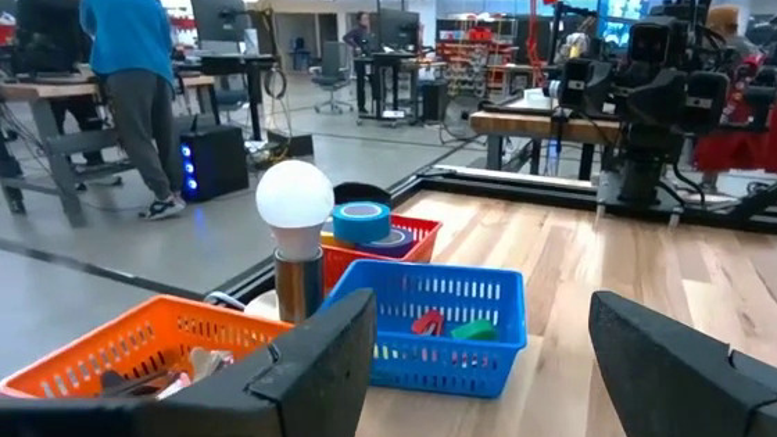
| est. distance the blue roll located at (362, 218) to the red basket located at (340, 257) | 48 millimeters |
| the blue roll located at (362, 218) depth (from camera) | 458 millimeters |
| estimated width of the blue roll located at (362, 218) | 58 millimeters |
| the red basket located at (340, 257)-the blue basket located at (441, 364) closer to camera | the blue basket |
